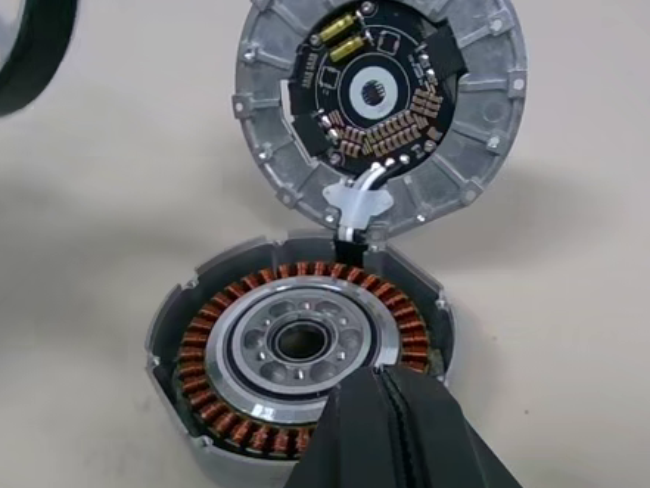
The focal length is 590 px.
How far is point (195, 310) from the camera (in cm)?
19.6
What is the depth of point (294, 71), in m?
0.188
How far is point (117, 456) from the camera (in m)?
0.184
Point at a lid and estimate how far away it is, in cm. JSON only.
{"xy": [381, 77], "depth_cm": 18.3}
